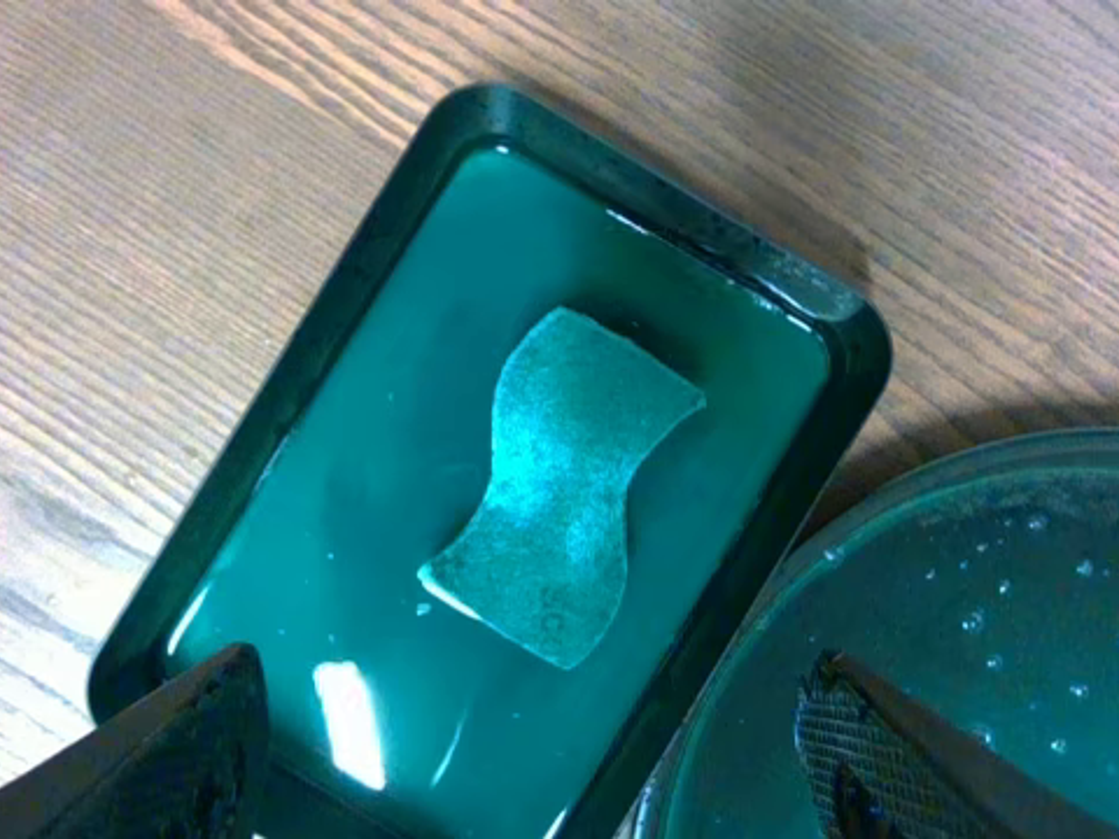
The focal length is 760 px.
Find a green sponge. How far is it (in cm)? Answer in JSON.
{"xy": [588, 397], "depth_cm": 27.7}
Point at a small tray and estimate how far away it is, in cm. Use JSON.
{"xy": [525, 222], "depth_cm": 30.5}
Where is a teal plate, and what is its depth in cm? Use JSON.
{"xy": [1045, 581], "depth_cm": 29.8}
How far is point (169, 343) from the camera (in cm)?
30.6
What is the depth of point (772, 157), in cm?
30.9
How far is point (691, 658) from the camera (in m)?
0.290
